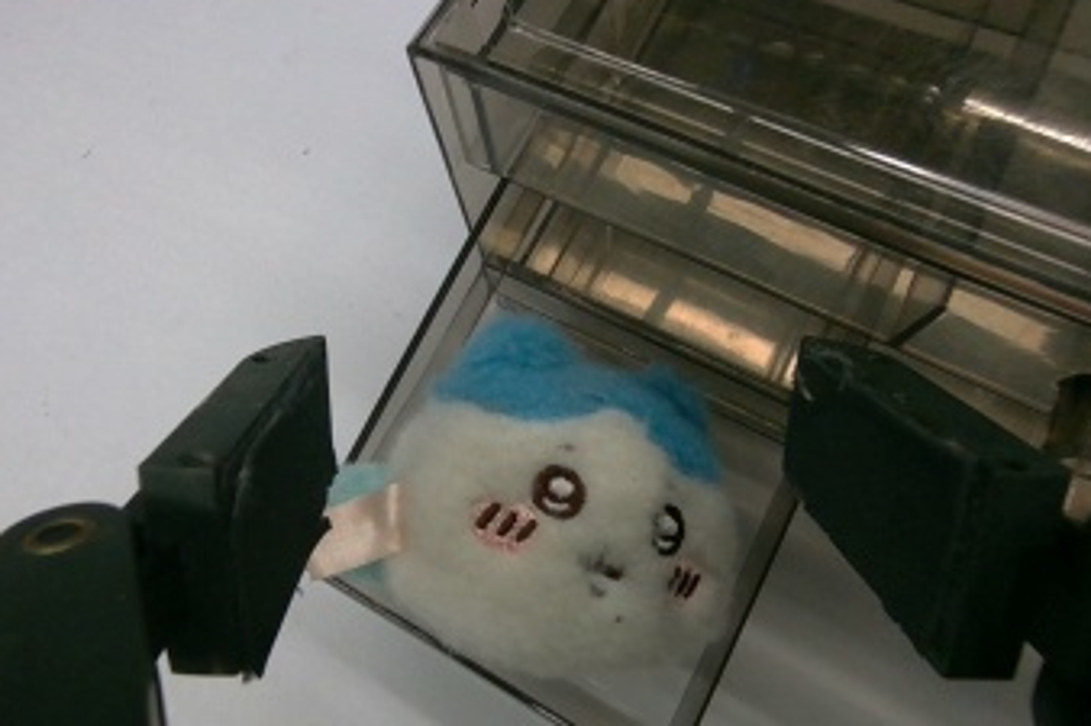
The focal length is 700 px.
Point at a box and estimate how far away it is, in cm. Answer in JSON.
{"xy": [789, 146], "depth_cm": 8.7}
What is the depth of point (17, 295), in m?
0.217
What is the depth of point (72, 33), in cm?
24.8
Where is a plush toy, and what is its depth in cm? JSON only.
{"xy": [560, 569], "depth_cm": 10.5}
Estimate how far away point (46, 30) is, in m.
0.250
